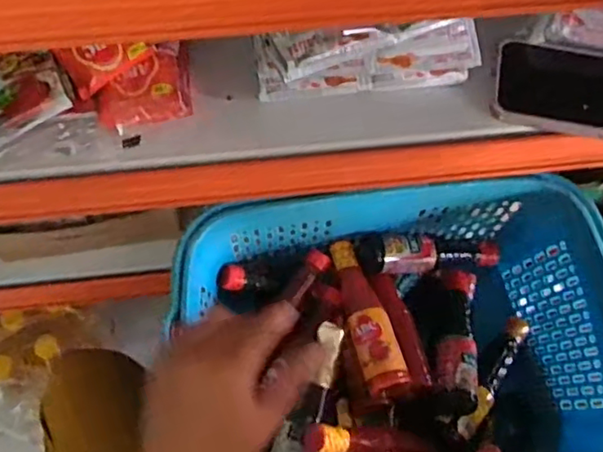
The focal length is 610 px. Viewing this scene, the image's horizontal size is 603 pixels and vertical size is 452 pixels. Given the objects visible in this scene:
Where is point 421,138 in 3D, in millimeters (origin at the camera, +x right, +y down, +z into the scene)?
(100, -73, 509)

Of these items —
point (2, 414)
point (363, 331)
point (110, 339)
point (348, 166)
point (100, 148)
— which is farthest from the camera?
point (110, 339)

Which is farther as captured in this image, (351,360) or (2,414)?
(2,414)

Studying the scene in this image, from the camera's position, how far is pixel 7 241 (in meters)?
0.64

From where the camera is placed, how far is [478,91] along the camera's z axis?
48.9 centimetres

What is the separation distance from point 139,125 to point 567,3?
291 millimetres

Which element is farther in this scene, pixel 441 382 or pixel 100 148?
pixel 441 382

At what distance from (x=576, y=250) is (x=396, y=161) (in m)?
0.20

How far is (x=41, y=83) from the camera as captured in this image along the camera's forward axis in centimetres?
44.1

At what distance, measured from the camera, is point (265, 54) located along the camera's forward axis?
0.46 metres

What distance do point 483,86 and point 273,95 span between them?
0.17m

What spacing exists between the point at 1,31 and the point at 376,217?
0.38 meters

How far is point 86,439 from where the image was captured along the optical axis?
62.3 centimetres

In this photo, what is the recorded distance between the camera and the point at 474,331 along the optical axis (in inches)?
26.49

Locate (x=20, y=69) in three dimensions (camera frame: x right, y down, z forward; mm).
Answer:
(-203, -113, 446)

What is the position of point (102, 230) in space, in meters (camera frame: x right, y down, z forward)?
(-0.210, 0.005, 0.650)

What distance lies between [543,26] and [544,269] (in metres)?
0.25

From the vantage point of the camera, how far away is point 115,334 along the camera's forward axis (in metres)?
1.03

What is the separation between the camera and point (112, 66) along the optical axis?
447mm

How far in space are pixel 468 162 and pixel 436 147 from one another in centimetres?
3.3

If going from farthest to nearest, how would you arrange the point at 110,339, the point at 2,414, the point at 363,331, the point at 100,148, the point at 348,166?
the point at 110,339 → the point at 2,414 → the point at 363,331 → the point at 348,166 → the point at 100,148

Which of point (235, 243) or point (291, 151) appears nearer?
point (291, 151)

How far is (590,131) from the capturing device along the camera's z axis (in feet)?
1.58
